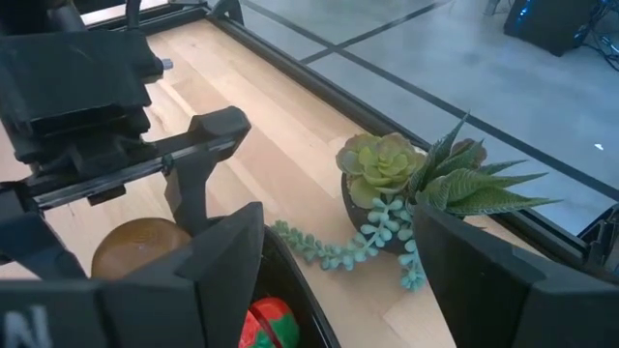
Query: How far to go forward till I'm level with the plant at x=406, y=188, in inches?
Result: The approach-axis offset between the TCP and the plant at x=406, y=188 is 5 in.
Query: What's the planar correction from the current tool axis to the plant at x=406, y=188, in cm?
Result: The in-plane displacement from the gripper axis to the plant at x=406, y=188 amounts to 6 cm right and 4 cm down.
